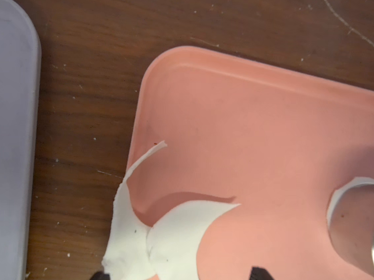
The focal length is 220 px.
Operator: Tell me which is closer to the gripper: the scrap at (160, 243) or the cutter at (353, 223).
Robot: The scrap.
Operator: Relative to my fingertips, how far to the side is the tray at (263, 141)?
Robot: Right by 7.5 cm.
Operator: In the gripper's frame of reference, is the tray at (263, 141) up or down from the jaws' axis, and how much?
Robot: Up by 1.1 cm.
